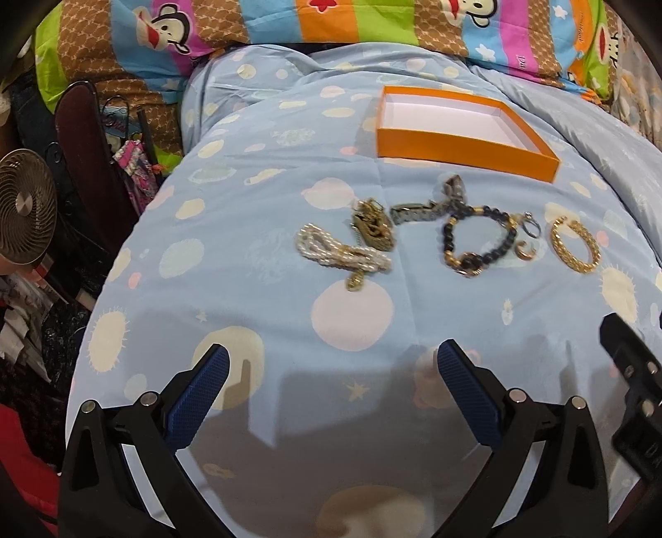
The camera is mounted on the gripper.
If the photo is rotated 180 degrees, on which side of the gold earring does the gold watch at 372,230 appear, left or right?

Right

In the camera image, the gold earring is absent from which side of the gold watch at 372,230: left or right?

Left

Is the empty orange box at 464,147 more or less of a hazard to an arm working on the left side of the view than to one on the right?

Less

